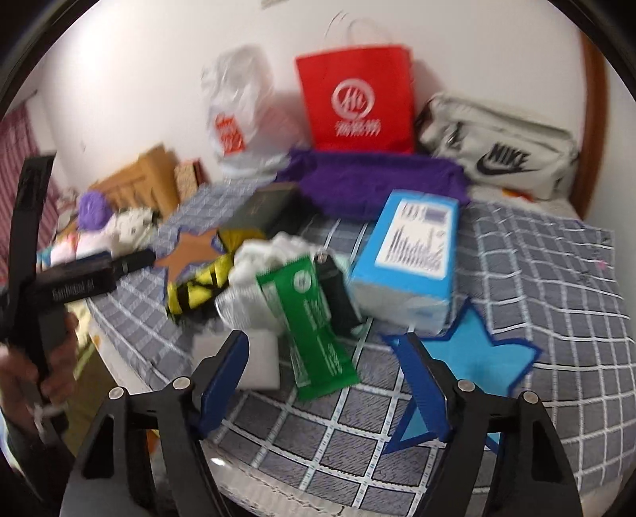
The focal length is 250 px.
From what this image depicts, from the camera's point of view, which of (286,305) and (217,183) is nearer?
(286,305)

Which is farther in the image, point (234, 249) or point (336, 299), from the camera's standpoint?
point (234, 249)

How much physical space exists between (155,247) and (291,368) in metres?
0.392

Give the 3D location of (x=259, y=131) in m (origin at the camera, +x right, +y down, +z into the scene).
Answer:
(-0.136, -0.298, 0.453)

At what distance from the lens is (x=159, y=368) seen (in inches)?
8.73

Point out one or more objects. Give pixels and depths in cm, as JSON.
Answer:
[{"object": "blue star", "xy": [469, 354], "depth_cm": 18.8}, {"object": "white sponge", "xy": [258, 358], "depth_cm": 18.8}, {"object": "blue tissue pack", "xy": [409, 254], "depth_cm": 21.6}, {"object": "green packet", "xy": [314, 318], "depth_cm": 21.1}]

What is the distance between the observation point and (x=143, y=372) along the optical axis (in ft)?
0.701

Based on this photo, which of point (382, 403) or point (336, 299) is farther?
point (336, 299)

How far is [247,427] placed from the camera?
0.176 m

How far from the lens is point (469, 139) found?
1.178ft

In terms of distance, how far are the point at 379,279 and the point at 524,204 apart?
385 mm

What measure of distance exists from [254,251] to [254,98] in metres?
0.378

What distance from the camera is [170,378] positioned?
0.214 metres

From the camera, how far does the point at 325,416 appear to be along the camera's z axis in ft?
0.589

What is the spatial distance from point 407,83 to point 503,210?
0.972ft

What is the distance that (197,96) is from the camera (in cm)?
60.4

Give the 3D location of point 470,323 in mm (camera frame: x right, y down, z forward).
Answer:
(148, 53, 211)

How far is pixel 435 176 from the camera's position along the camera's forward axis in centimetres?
40.9
